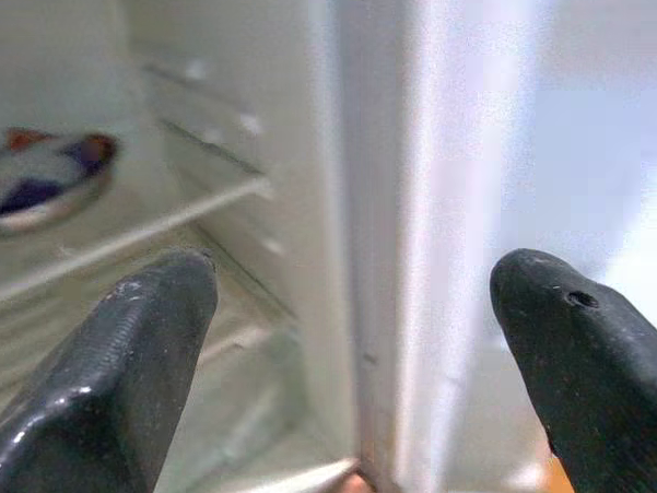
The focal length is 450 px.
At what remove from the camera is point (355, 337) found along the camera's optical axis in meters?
0.391

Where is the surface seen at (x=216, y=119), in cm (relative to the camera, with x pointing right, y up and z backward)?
(-9.8, 11.2, -39.2)

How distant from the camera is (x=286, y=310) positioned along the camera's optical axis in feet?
1.590

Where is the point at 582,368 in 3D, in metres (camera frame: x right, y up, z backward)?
(0.040, -0.019, -0.069)

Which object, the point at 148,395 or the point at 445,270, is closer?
the point at 148,395

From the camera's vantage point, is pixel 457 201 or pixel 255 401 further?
pixel 255 401

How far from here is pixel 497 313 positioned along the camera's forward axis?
100 mm

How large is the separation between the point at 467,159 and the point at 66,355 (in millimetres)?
183

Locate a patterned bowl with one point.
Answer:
(40, 183)

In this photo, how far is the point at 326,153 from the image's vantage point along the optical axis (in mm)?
290

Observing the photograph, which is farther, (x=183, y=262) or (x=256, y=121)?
(x=256, y=121)

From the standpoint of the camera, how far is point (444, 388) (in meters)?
0.325

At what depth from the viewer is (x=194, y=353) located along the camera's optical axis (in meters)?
0.090

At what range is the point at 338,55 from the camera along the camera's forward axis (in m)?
0.238

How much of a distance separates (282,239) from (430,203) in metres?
0.189

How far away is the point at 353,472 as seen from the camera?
1.865ft

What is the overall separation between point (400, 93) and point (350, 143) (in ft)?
0.180

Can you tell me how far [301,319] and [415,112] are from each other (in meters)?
0.294
